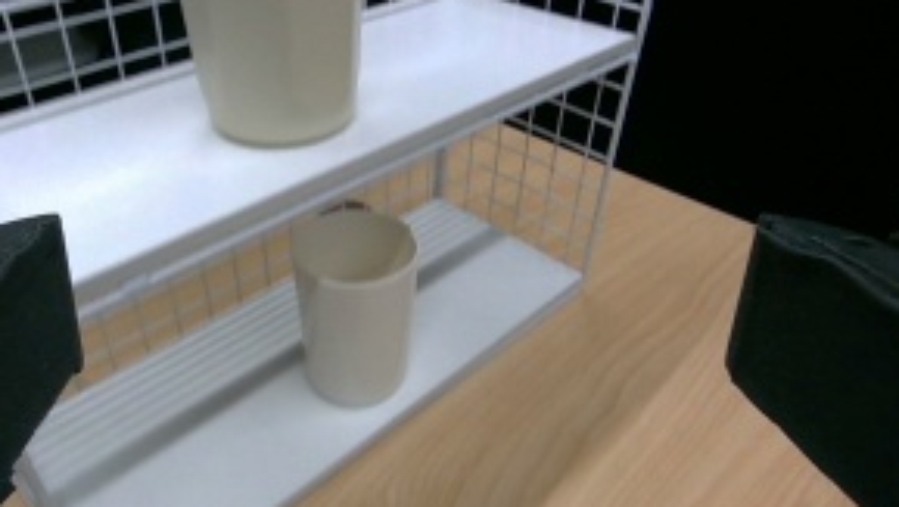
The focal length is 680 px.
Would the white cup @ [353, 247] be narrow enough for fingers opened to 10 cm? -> yes
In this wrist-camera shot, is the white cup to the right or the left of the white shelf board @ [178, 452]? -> right
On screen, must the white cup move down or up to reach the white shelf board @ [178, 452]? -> down
